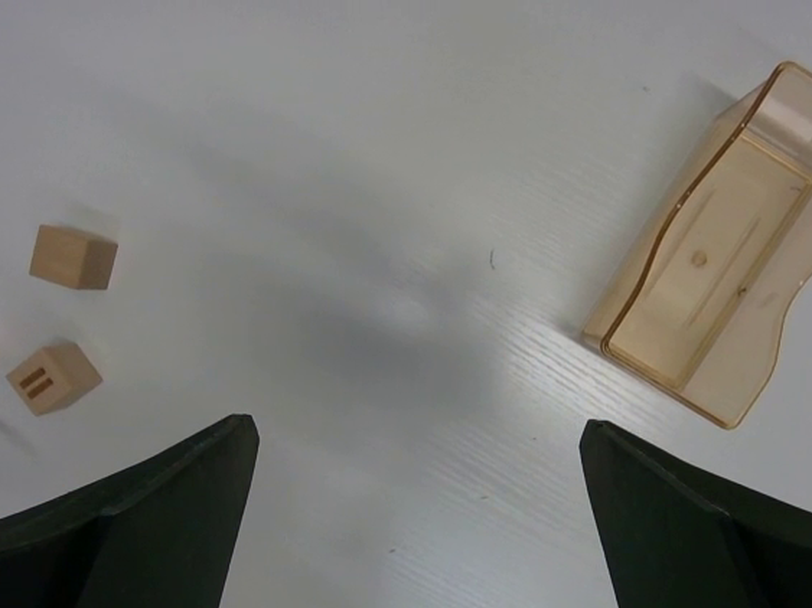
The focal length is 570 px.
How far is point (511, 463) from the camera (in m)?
0.348
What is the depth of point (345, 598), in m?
0.362
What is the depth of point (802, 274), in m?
0.297
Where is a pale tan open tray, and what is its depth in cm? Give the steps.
Location: (717, 303)
Endpoints: (671, 189), (809, 278)
Size in the image = sqrt((809 - 671)^2 + (278 - 189)^2) = 164 px
Physical size: about 8.8 cm
Distance from the camera = focal length * physical size / size in the image = 570 * 8.8 / 164 = 30.6 cm
